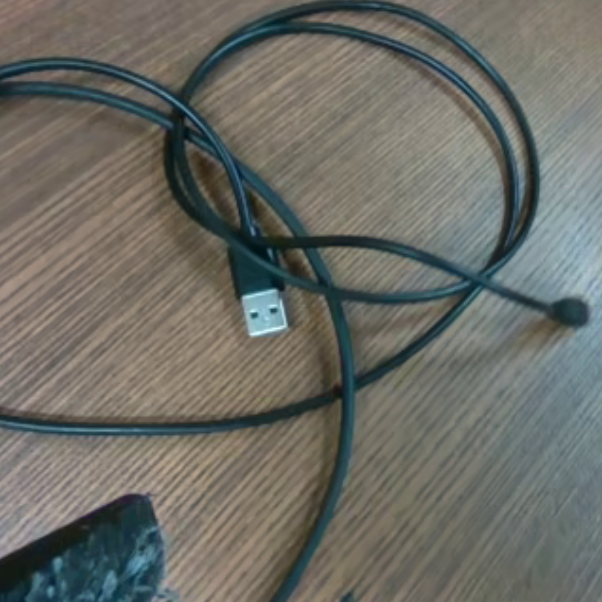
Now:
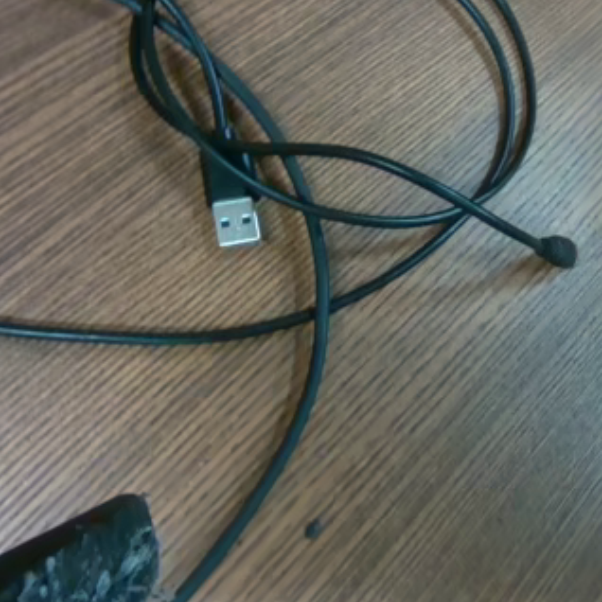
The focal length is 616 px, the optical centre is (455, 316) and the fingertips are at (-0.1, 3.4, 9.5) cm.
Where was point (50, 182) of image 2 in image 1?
[94, 287]
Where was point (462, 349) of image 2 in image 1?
[482, 416]
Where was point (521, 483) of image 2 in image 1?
[547, 546]
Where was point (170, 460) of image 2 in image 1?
[211, 542]
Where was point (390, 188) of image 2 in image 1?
[405, 268]
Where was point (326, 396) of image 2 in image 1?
[355, 471]
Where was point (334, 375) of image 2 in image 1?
[361, 450]
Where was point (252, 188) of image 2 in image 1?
[277, 277]
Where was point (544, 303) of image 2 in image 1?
[558, 366]
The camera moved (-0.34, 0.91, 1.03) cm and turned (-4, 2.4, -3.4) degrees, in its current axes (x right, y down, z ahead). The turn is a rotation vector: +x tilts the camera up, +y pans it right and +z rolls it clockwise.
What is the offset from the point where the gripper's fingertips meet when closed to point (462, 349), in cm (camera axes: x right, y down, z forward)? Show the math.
In image 1: (482, 416)
Lens distortion: small
Corrected for the turn = (482, 416) rotated by (4, -2.4, 3.4) degrees = (451, 373)
Disparity in y = 373 - 349 = 24 px
Pixels from centre = 373 - 316 = 57 px
Depth = (focal length * move down - pixels from centre * move ahead) / disparity = (616 * 0.91 - 57 * 1.03) / 24 = (560.56 - 58.71) / 24 = 501.85 / 24 = 20.9 cm
Right of the camera = (x - centre x) * depth / focal length = (462 - 455) * 20.9 / 616 = 0.2 cm
Down from the camera = (y - centre y) * depth / focal length = (349 - 316) * 20.9 / 616 = 1.1 cm
From the fingertips = (right, down, depth) - fingertips = (0.2, 1.1, 20.9) - (-0.1, 3.4, 9.5) = (0.3, -2.3, 11.4) cm
Between the fingers? no
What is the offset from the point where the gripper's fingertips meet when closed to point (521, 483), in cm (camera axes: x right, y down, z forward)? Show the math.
In image 1: (547, 546)
Lens distortion: small, but the parallax is too slight for a reliable depth
Estimated depth ~ 19.9 cm
Right of the camera = (x - centre x) * depth / focal length = (521 - 455) * 19.9 / 616 = 2.1 cm
Down from the camera = (y - centre y) * depth / focal length = (483 - 316) * 19.9 / 616 = 5.4 cm
From the fingertips = (right, down, depth) - fingertips = (2.1, 5.4, 19.9) - (-0.1, 3.4, 9.5) = (2.2, 2.0, 10.4) cm
Between the fingers? no
